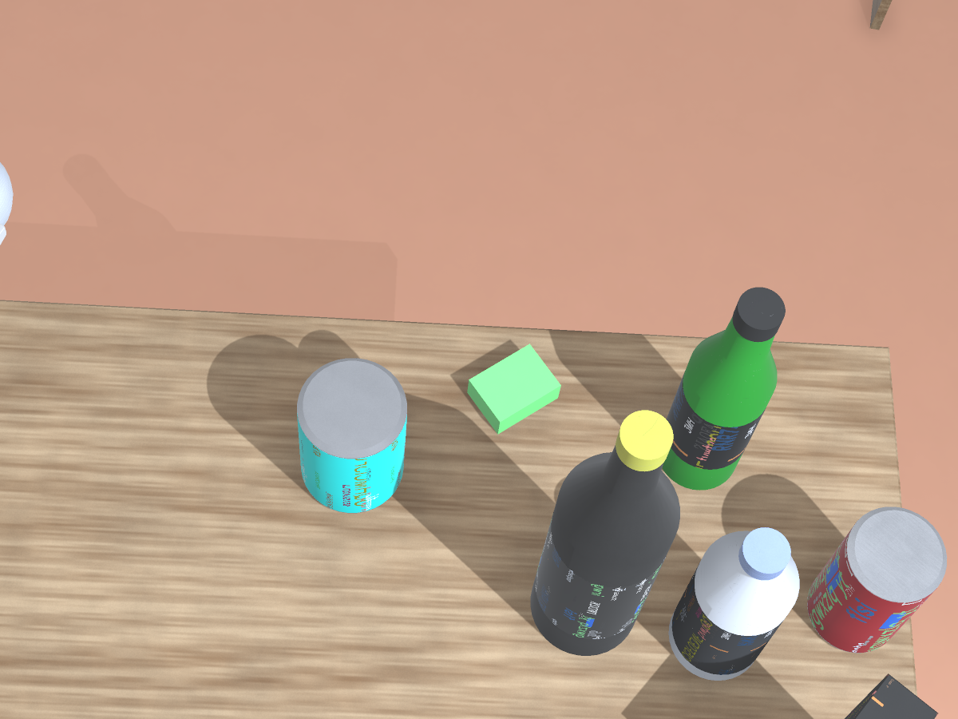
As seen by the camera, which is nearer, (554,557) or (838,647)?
(554,557)

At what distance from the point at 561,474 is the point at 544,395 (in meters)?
0.059

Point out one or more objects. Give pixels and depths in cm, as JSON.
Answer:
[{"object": "block", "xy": [513, 388], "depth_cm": 130.2}, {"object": "can", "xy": [352, 434], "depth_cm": 118.3}]

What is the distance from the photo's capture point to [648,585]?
1139 millimetres

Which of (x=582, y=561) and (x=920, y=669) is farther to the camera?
(x=920, y=669)

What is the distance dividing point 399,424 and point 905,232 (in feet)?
4.911

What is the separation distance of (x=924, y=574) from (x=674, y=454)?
0.667 ft

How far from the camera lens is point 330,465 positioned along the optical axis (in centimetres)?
119.7

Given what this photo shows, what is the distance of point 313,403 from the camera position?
3.909 feet

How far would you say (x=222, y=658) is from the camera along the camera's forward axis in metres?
1.224

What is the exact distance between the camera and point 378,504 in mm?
1271

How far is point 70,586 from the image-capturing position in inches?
48.80

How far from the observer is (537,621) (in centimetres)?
123.9

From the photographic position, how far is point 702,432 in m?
1.215

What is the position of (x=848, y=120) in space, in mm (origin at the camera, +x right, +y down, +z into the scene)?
(538, -348, 2594)

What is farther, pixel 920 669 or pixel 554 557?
pixel 920 669

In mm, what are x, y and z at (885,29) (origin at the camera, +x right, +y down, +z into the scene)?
(610, -495, 2669)

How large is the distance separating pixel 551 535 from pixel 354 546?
19.8 centimetres
